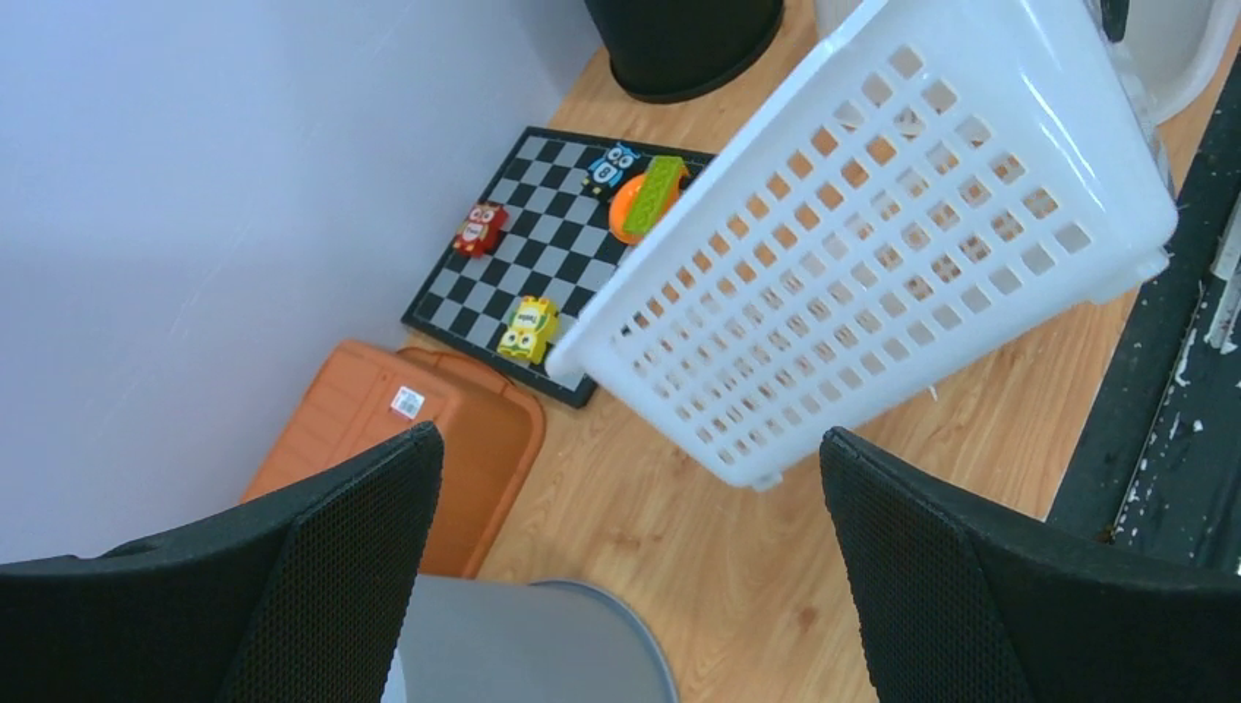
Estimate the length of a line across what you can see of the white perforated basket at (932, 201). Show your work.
True size ≈ 20.5 cm
Edge pixels: (584, 370), (1117, 79)
Size in the image = √((1117 - 584)² + (370 - 79)²) = 607 px
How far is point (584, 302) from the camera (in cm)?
68.3
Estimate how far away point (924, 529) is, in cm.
9.7
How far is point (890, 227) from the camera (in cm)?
20.2
